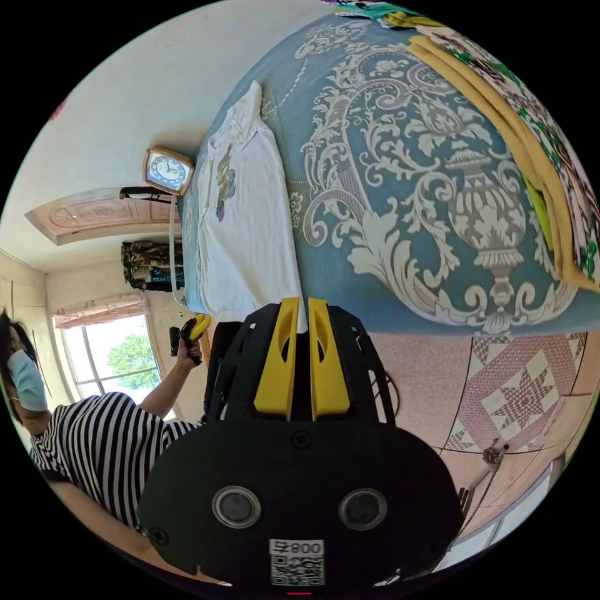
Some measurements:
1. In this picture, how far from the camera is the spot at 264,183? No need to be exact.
31 centimeters
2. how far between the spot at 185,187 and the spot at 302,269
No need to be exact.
137 centimeters
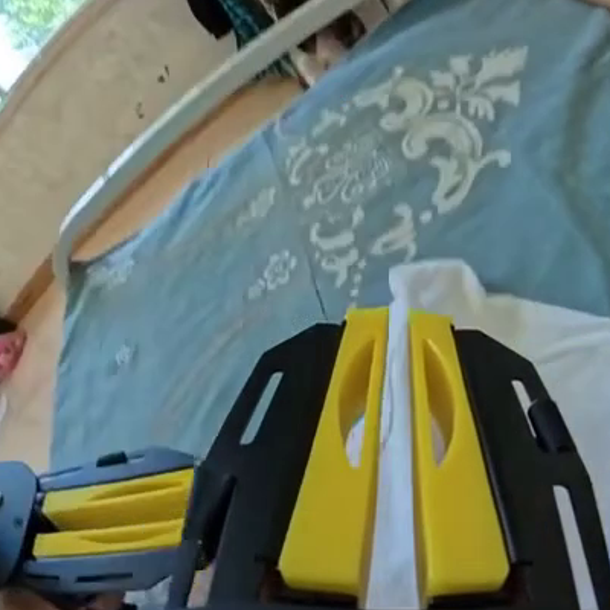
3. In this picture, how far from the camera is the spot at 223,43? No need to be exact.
244 centimeters
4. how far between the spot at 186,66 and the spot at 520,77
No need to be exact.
273 centimeters
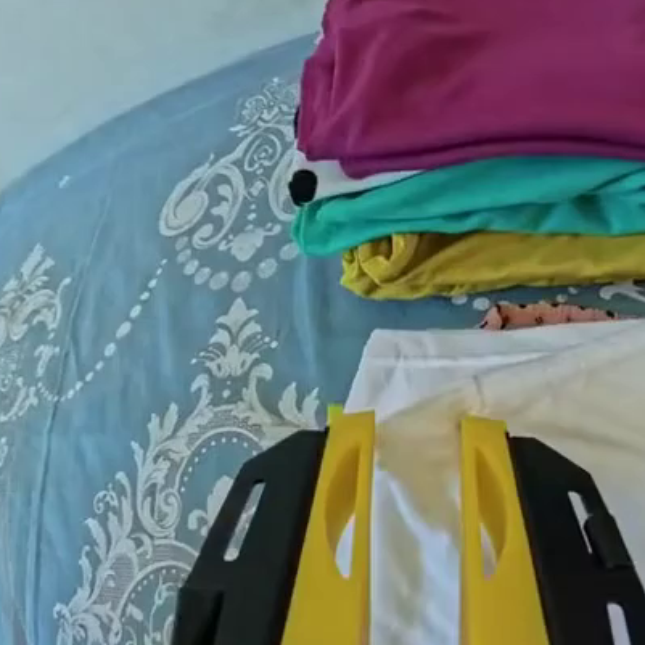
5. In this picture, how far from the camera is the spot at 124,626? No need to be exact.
29 centimeters
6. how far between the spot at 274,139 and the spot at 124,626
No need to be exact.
52 centimeters
